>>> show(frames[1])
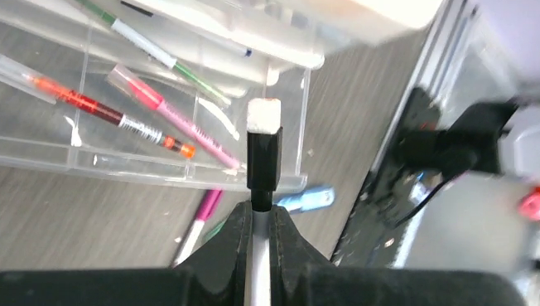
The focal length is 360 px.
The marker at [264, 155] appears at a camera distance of 5.4 inches.
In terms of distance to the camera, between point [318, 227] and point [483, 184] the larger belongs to point [483, 184].
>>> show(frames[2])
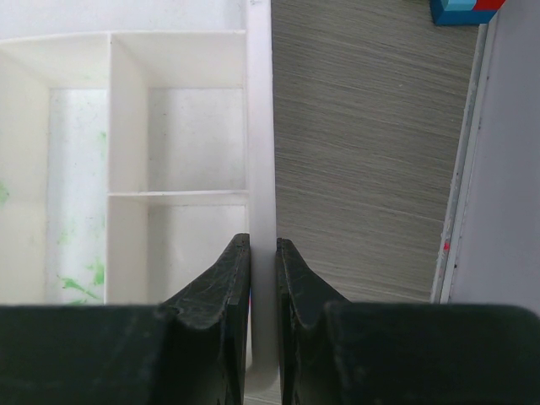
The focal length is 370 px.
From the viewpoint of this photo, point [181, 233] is 6.9 inches away.
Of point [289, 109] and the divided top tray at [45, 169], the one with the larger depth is point [289, 109].
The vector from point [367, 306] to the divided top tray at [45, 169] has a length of 7.5 inches.
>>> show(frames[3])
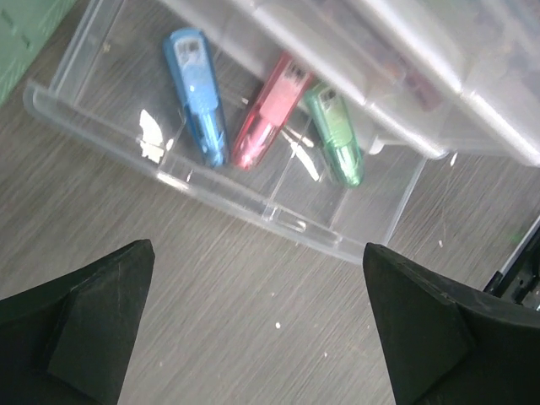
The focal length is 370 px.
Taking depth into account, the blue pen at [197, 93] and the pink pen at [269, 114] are 1.9 inches apart.
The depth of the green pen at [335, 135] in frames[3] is 10.8 inches.
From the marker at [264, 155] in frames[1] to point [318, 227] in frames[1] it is 13.0 inches.
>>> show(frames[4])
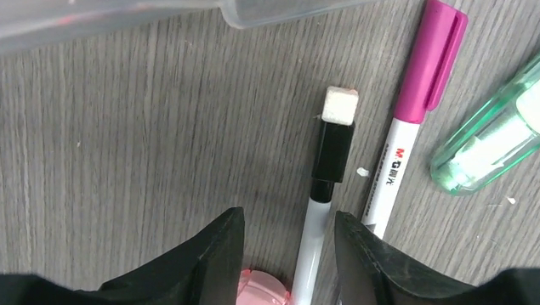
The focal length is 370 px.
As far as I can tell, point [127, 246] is 6.9 inches from the camera.
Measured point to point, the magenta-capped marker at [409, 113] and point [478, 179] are 1.4 inches apart.
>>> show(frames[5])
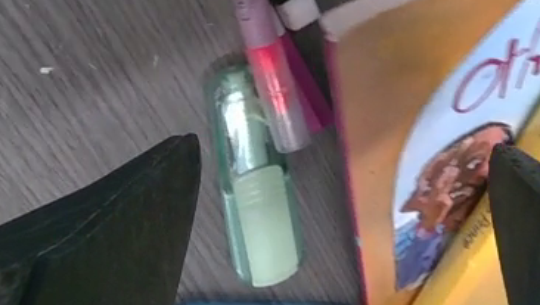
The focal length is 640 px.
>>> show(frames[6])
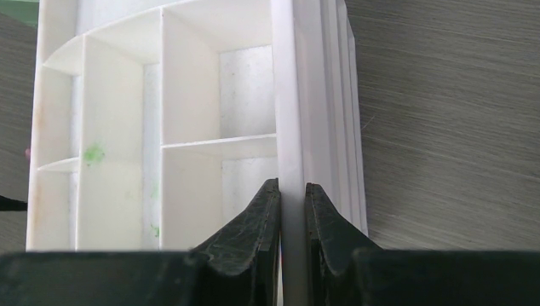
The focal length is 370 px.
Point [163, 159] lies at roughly 7.4 inches from the camera.
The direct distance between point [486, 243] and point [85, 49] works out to 13.9 inches.
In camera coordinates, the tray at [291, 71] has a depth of 5.1 inches.
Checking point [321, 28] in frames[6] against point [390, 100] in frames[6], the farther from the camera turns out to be point [390, 100] in frames[6].
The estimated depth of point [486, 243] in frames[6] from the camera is 12.7 inches.
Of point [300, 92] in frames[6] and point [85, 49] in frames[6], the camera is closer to point [300, 92] in frames[6].
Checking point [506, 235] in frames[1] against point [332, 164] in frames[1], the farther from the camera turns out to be point [506, 235] in frames[1].
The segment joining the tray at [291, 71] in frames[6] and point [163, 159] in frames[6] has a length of 3.5 inches.
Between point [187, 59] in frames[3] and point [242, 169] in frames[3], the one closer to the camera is point [187, 59] in frames[3].
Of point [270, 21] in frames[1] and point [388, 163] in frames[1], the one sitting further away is point [388, 163] in frames[1].
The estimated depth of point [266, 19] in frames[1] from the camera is 9.2 inches.
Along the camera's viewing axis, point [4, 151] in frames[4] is 6.6 inches out.
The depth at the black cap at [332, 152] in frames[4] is 5.3 inches.
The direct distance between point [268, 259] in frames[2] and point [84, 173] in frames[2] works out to 4.6 inches.
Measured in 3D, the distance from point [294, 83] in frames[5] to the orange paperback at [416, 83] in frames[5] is 2.5 inches.
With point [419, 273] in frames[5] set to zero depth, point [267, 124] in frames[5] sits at -1.4 inches.
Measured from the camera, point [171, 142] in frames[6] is 7.5 inches away.
